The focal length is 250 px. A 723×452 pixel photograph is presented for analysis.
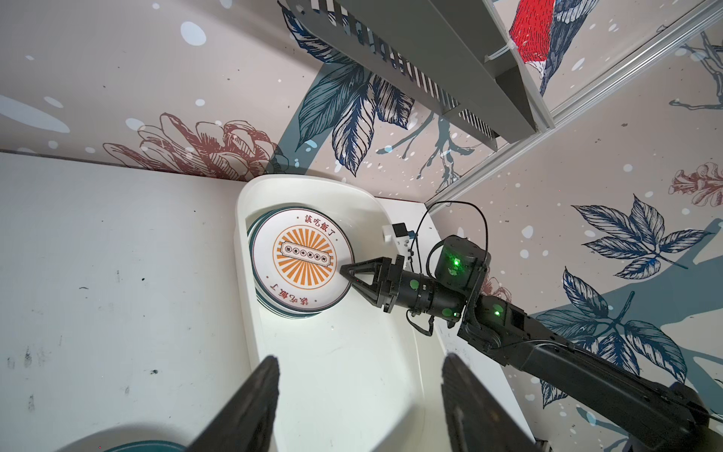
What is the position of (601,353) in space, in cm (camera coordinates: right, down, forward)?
(60.1, 30.9, 63.2)

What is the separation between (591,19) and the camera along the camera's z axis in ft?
1.535

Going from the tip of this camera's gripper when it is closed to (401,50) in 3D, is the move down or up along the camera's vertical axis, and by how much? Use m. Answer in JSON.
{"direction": "up", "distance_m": 0.169}

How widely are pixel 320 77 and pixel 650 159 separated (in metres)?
0.747

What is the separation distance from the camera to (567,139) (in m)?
0.688

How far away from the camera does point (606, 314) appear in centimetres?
62.3

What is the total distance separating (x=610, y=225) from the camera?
620 millimetres

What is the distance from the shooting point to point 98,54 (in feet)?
0.848

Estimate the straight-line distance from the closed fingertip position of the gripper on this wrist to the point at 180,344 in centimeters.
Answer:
31.2

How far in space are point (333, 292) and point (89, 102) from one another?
0.387 m

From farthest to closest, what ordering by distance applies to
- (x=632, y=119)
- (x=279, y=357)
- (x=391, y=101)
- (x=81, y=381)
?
(x=632, y=119) → (x=391, y=101) → (x=279, y=357) → (x=81, y=381)

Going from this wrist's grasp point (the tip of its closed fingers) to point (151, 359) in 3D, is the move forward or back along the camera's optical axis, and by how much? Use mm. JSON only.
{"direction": "forward", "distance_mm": 188}

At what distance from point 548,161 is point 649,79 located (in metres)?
0.237

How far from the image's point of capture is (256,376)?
0.080 m

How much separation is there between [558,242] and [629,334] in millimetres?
235

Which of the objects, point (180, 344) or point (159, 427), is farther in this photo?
point (180, 344)

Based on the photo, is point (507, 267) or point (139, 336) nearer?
point (139, 336)

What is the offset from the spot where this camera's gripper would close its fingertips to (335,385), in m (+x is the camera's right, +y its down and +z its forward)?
(-0.037, 0.189, 0.303)

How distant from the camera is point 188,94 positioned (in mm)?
326

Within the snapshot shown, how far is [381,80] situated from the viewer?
0.425 m

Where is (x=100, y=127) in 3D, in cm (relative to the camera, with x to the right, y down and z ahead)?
(-32.2, -10.8, 31.5)

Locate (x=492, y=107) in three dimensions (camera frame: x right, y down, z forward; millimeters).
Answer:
(150, -120, 287)

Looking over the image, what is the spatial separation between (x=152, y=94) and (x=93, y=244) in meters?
0.179

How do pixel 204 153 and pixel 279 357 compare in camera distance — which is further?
pixel 204 153

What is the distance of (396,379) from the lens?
47.8 cm

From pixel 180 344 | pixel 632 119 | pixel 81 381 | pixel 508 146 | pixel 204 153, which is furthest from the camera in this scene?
pixel 508 146

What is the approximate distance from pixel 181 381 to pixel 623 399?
51.2cm
